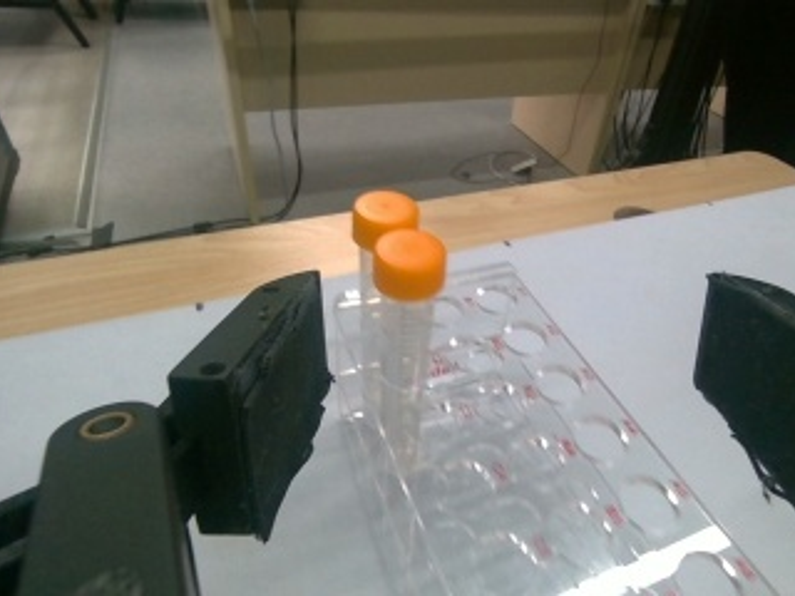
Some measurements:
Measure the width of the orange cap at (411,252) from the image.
0.8 inches
